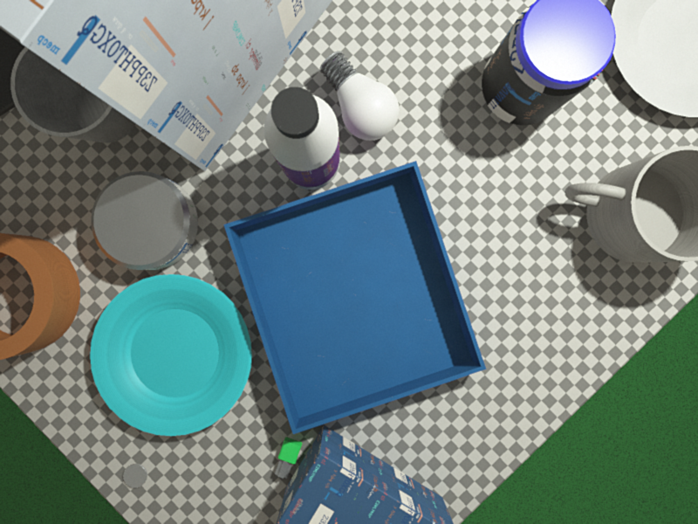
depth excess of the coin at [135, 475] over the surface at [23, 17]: 286 millimeters.
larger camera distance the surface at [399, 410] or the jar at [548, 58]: The surface at [399, 410].
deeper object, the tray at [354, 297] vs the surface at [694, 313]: The surface at [694, 313].
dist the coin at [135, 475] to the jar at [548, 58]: 490 millimeters.
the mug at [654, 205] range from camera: 512 millimeters.
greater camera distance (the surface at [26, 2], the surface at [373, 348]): The surface at [373, 348].
